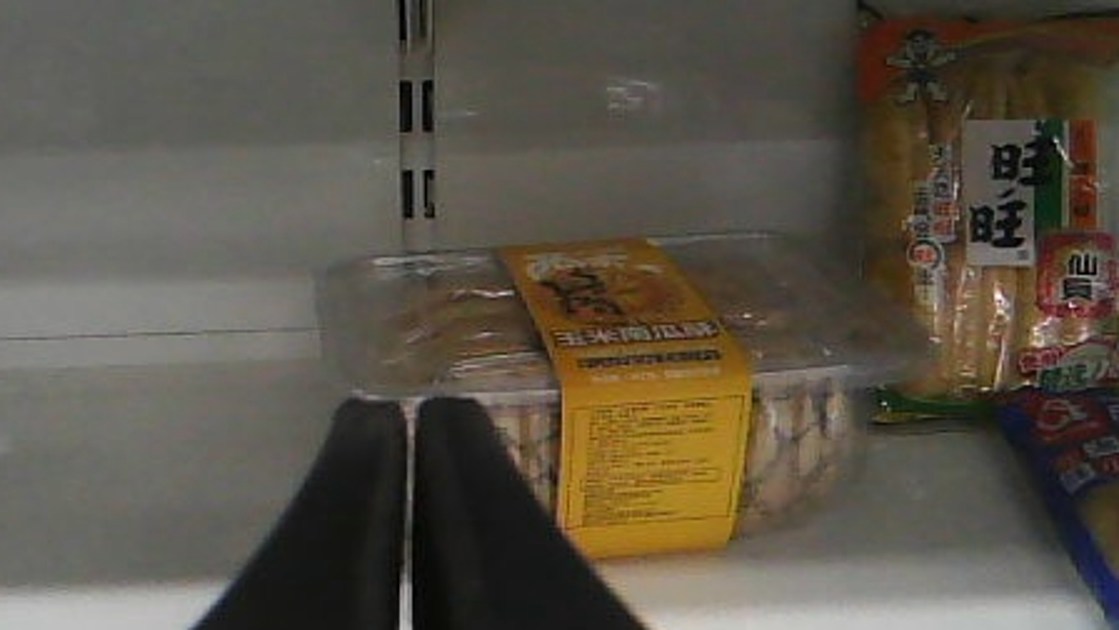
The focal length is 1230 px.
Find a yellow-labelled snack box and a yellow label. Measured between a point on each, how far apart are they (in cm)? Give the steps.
Yellow-labelled snack box: pixel (633, 468), depth ≈ 47.0 cm
Yellow label: pixel (653, 376), depth ≈ 45.8 cm
Difference across the image ≈ 3.7 cm
Depth difference = 47.0 − 45.8 = 1.2 cm
Distance = √(difference across the image² + depth difference²) = √(3.7² + 1.2²) = 3.9 cm
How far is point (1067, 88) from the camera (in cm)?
59.4
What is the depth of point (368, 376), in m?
0.486
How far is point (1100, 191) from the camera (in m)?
0.589
